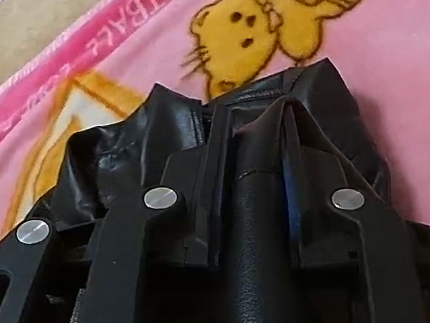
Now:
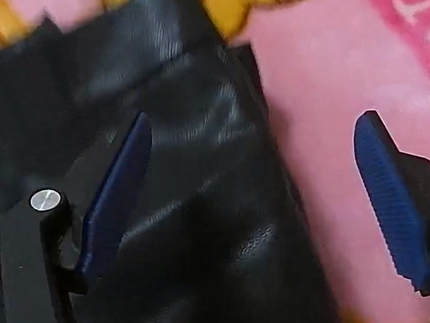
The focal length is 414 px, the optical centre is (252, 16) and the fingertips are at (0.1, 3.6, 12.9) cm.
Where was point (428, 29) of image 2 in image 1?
out of view
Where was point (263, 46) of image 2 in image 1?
[341, 53]
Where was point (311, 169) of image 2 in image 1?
[401, 143]
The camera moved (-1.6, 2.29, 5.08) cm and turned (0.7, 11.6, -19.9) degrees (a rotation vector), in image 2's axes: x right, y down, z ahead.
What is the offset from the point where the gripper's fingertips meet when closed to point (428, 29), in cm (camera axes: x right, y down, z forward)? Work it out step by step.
In image 1: out of view, so can't triangulate
Depth by eye ≈ 26.7 cm
Right of the camera ≈ 12.1 cm
Down from the camera ≈ 0.9 cm
From the fingertips = (right, down, depth) - fingertips = (12.1, 0.9, 26.7) - (0.1, 3.6, 12.9) = (12.0, -2.7, 13.8) cm
Between the fingers? no
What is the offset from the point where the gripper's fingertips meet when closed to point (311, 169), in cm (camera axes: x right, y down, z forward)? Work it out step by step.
In image 1: (401, 143)
Lens distortion: too large to triangulate
Depth by eye ≈ 20.4 cm
Right of the camera ≈ 3.1 cm
Down from the camera ≈ 8.0 cm
From the fingertips = (right, down, depth) - fingertips = (3.1, 8.0, 20.4) - (0.1, 3.6, 12.9) = (3.0, 4.4, 7.5) cm
Between the fingers? no
